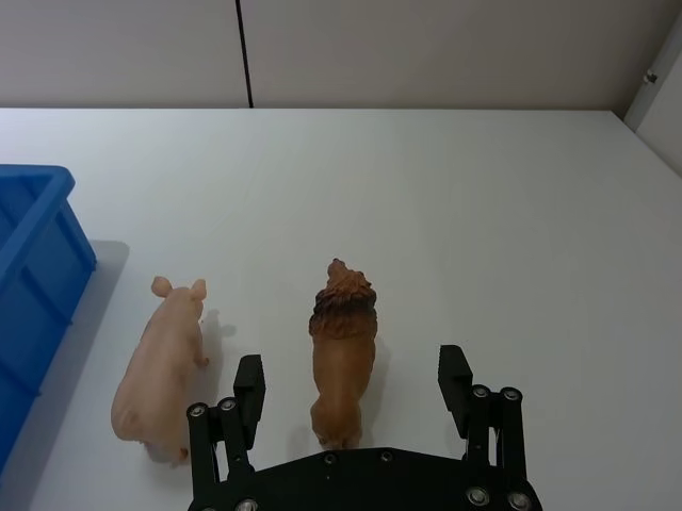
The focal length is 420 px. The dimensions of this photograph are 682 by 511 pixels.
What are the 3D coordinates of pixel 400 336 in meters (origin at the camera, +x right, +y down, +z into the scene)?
(0.038, 0.051, 0.263)

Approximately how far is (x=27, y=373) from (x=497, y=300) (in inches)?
11.09

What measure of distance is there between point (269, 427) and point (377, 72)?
1.257 feet

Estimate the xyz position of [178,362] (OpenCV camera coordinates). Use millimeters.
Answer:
(-76, 51, 198)

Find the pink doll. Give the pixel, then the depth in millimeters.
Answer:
(164, 363), 193 millimeters

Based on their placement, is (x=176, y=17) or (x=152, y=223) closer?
(x=152, y=223)

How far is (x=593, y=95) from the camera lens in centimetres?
47.7

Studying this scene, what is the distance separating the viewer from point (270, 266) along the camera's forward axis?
0.30 m

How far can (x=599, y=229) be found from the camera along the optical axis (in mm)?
335

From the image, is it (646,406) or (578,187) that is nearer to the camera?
(646,406)

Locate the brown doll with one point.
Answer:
(344,334)

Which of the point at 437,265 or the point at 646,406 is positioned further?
the point at 437,265

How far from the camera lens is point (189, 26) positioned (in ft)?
1.37

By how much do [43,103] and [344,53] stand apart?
1.129ft

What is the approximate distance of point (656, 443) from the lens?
0.713 feet

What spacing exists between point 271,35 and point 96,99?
0.21 metres

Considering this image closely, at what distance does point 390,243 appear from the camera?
0.32m

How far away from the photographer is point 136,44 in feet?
1.41

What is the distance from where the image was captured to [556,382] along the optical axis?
24.1cm
